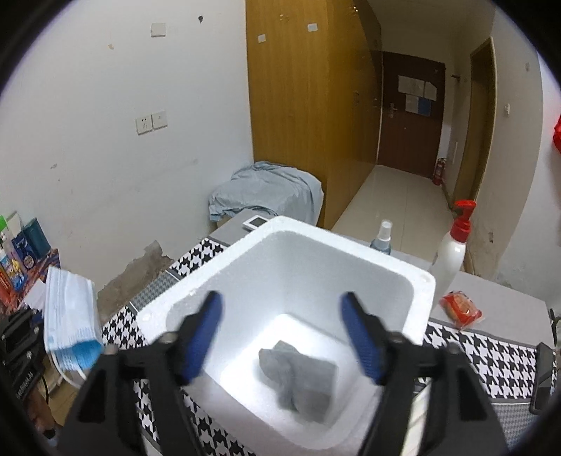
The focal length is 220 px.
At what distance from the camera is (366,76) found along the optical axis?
161.8 cm

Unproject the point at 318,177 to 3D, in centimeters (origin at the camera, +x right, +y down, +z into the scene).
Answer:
(24.6, -40.6, 137.2)

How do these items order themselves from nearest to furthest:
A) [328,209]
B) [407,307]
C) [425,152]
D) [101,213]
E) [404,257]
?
[407,307], [404,257], [101,213], [328,209], [425,152]

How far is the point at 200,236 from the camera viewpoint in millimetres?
1330

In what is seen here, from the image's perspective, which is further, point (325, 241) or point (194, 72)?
point (194, 72)

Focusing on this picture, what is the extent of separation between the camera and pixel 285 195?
46.17 inches

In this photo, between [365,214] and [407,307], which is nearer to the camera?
[407,307]

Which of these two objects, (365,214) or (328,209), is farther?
(365,214)

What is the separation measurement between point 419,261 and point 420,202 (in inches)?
92.59

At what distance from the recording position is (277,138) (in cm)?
135.7

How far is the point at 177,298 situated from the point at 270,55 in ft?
4.894

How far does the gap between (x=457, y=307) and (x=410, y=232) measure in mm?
1732

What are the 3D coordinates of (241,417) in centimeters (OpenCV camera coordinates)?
(-2.0, 8.9, 7.8)

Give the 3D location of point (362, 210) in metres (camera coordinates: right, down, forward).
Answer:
(0.818, -0.286, 2.054)

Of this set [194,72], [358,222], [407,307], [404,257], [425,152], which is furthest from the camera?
[425,152]

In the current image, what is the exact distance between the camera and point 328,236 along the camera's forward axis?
0.657ft

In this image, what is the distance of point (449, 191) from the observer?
2.166 m

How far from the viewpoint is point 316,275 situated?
0.713ft

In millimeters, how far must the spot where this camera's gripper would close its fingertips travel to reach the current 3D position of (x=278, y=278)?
111

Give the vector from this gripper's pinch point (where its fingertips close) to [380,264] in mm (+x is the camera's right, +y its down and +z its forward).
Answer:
(83, -15, 37)

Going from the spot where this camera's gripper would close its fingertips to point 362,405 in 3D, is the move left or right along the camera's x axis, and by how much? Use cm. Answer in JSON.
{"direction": "right", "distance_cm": 4.4}

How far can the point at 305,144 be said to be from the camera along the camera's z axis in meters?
1.281

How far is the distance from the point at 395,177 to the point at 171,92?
3074 mm

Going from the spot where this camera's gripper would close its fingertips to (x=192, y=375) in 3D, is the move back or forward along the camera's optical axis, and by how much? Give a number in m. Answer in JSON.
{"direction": "back", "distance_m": 0.066}

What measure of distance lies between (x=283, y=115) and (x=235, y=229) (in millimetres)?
1070

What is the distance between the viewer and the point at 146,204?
92.7 cm

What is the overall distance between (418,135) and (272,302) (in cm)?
370.5
